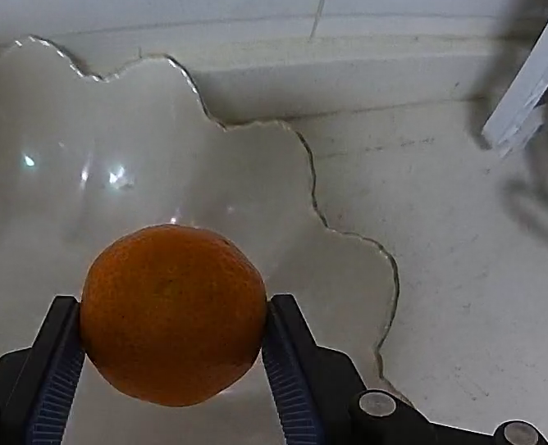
In this image, point (404, 47) is behind point (420, 396) by roughly 61 mm.
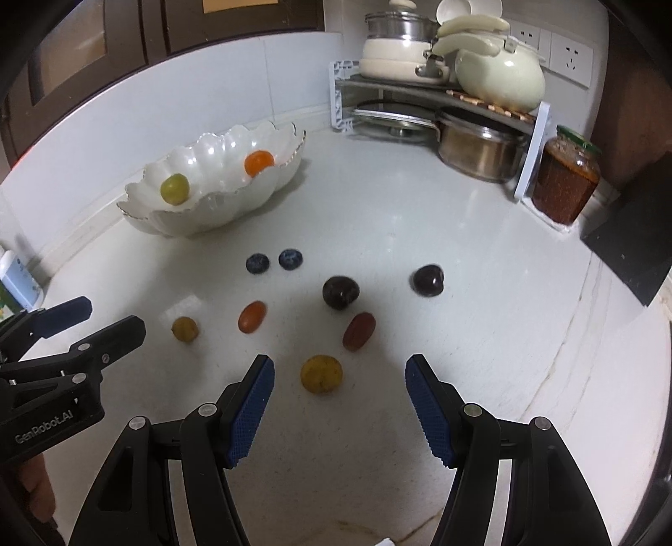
In this image, point (428, 194) is behind point (144, 220) by roughly 106 mm.
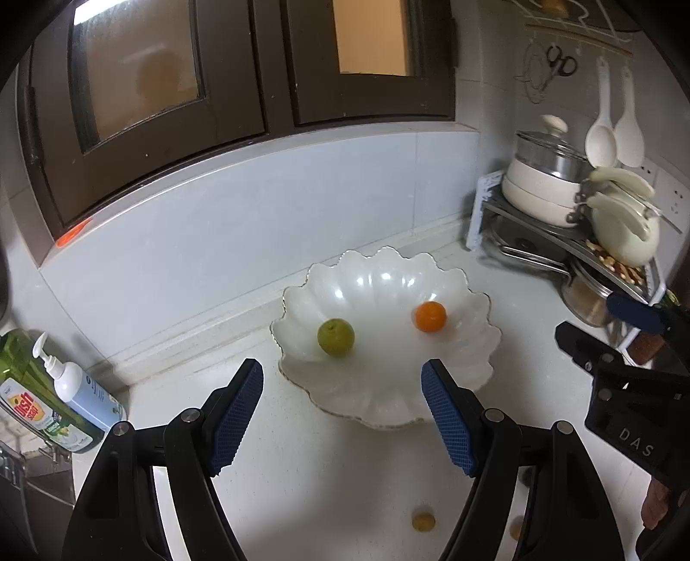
In this image, point (327, 215) is behind point (393, 499) by roughly 158 mm.
